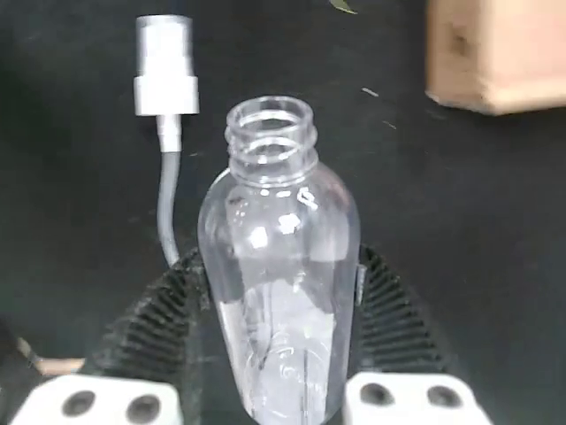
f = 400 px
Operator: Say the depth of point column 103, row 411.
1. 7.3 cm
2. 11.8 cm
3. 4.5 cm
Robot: 1.
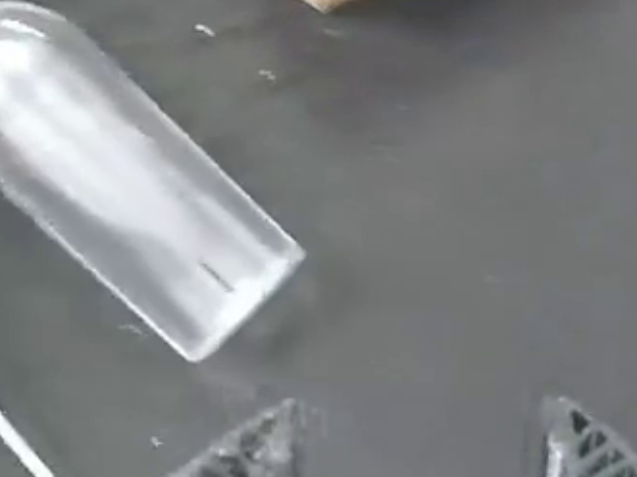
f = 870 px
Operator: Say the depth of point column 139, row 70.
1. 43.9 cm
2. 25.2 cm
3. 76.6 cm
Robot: 2.
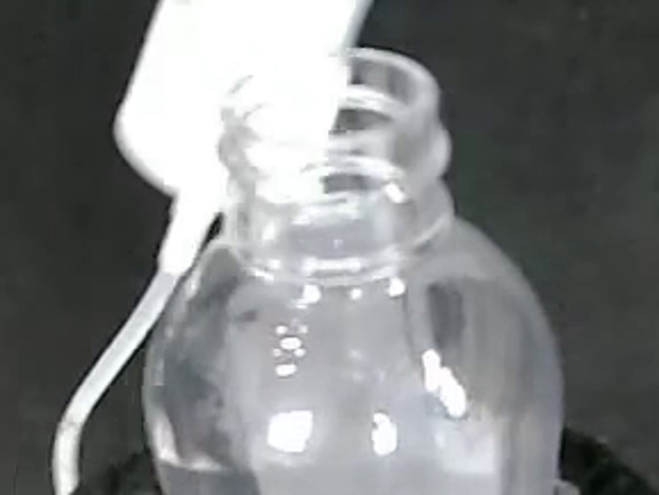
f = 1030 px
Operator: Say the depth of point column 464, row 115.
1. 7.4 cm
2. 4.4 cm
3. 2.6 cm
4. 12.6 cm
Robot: 4.
